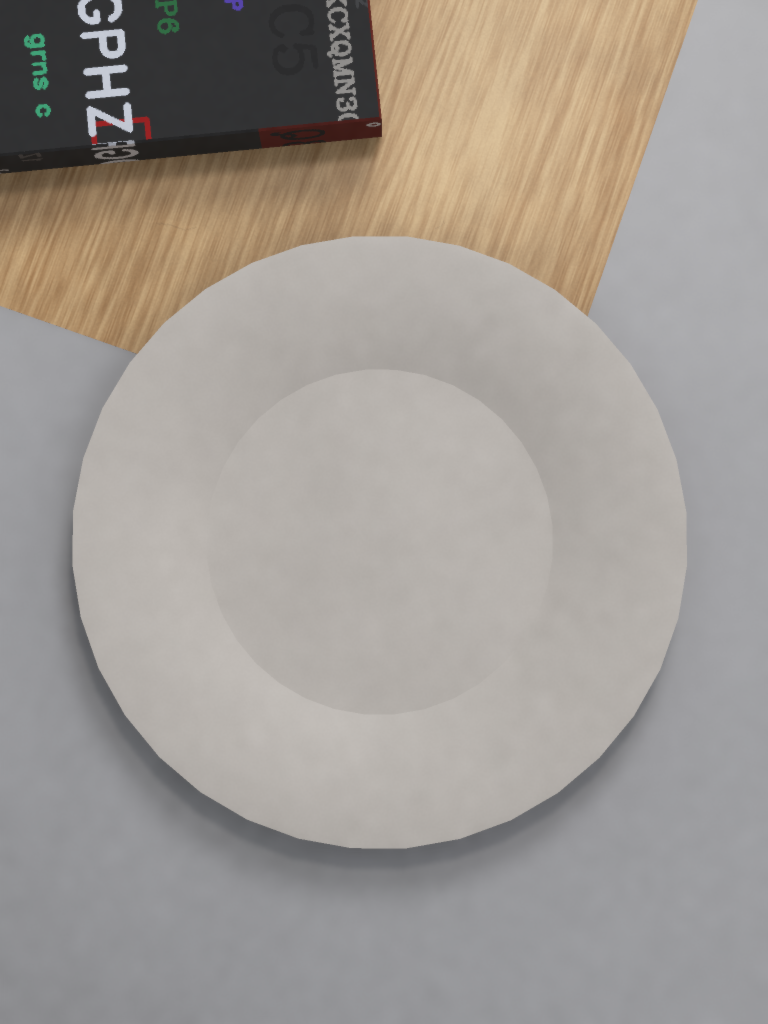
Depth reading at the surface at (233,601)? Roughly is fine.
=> 75 centimeters
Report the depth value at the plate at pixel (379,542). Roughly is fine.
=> 75 centimeters
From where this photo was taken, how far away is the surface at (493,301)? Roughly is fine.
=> 75 centimeters
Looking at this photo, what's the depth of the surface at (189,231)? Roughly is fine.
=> 76 centimeters
